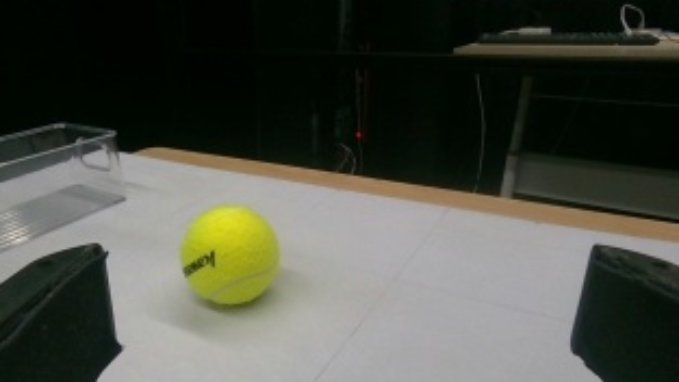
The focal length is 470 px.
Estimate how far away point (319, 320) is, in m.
0.303
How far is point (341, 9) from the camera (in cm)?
155.7
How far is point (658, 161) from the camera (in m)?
1.447
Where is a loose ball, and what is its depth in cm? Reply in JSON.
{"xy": [231, 252], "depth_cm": 28.8}
